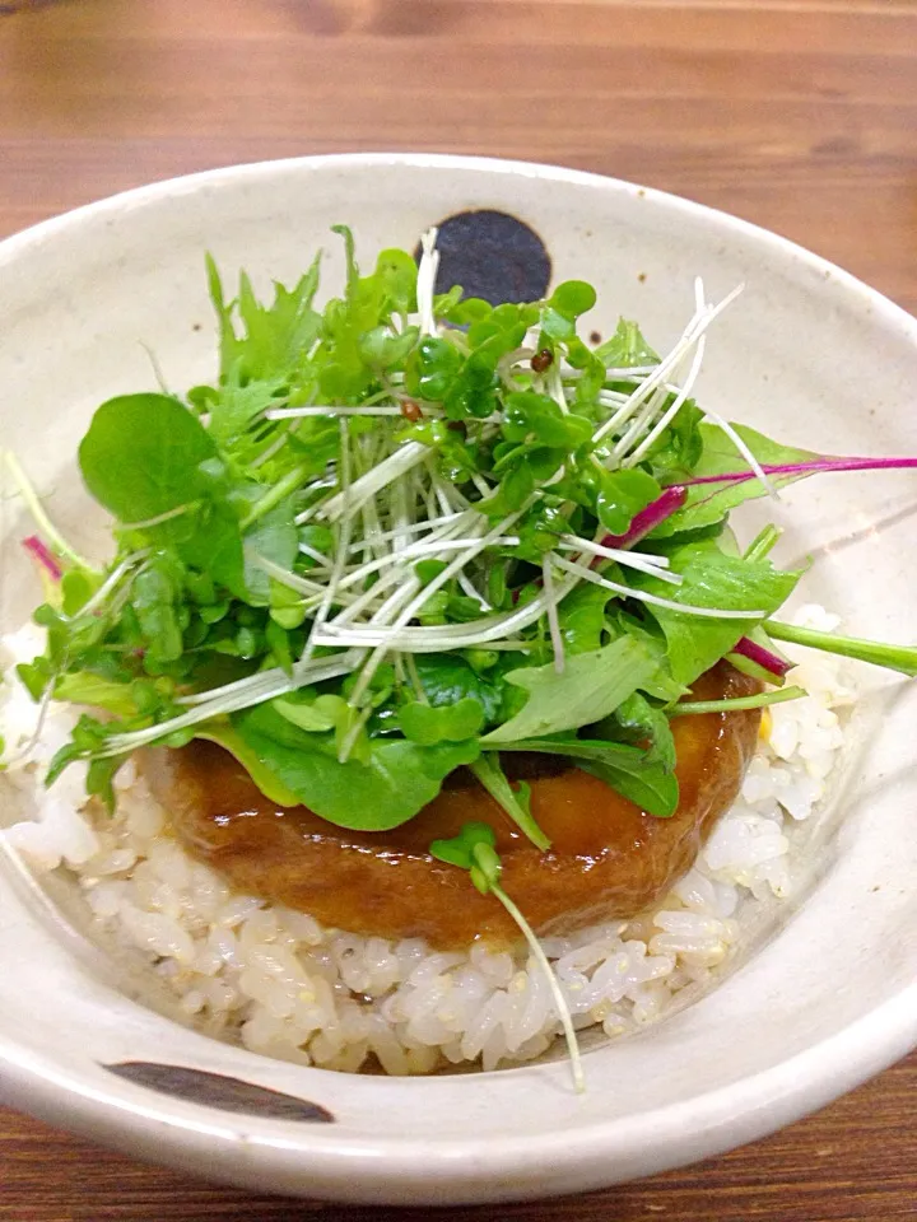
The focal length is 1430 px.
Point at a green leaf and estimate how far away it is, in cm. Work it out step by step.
Position in the image: (350, 779)
Edge pixels: (241, 738), (437, 789)
Size in the image = √((437 - 241)² + (789 - 738)²) = 203 px
Physical size ≈ 3.1 cm
Depth = focal length × physical size / size in the image = 1430 × 3.1 / 203 = 21.8 cm
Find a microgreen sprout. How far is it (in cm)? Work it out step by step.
Position in the image: (489, 884)
Edge pixels: (461, 830), (583, 1090)
Size in the image = √((583 - 461)² + (1090 - 830)²) = 287 px
Physical size ≈ 4.5 cm
Depth = focal length × physical size / size in the image = 1430 × 4.5 / 287 = 22.4 cm
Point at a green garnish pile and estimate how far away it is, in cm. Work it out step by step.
Position in the image: (408, 553)
Edge pixels: (38, 610), (796, 457)
Size in the image = √((796 - 38)² + (610 - 457)²) = 773 px
Physical size ≈ 12.2 cm
Depth = focal length × physical size / size in the image = 1430 × 12.2 / 773 = 22.6 cm
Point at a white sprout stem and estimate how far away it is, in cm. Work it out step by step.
Position in the image: (454, 630)
Edge pixels: (319, 643), (576, 584)
Size in the image = √((576 - 319)² + (643 - 584)²) = 264 px
Physical size ≈ 4.1 cm
Depth = focal length × physical size / size in the image = 1430 × 4.1 / 264 = 22.2 cm
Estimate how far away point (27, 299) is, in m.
0.280
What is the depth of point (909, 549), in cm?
27.5
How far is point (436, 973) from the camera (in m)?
0.238
